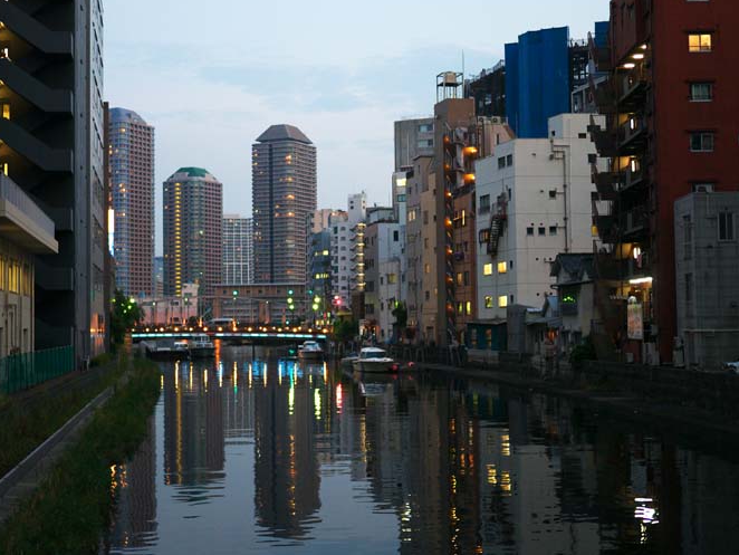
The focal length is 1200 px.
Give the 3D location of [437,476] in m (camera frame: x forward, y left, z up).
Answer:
(33.78, -1.89, -5.57)

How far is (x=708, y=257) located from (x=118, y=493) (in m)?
40.9

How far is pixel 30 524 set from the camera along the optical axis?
20528mm

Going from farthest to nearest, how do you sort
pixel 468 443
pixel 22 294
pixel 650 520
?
pixel 22 294
pixel 468 443
pixel 650 520

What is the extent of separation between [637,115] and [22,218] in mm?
39285

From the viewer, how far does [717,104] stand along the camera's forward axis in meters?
68.8

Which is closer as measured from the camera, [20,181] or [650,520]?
[650,520]

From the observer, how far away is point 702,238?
63.0 metres

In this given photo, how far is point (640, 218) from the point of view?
72.8 m

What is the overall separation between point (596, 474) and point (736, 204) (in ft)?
109

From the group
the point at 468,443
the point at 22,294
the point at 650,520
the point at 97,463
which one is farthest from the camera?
the point at 22,294

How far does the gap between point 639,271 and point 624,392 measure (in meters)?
12.2

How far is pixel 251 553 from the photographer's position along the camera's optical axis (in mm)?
22290

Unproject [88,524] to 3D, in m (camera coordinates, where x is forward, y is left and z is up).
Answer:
(22.93, 5.39, -4.74)

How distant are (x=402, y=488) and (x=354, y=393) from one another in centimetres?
4843

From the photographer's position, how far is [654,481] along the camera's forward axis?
106 ft

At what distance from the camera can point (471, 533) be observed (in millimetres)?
24132

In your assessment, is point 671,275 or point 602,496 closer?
point 602,496

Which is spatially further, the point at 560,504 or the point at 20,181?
the point at 20,181

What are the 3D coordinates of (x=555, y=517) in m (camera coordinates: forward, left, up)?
(26.11, -4.00, -5.18)

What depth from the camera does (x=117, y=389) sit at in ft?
211

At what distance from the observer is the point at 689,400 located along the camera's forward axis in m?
52.1

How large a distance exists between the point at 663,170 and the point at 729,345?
11.4m
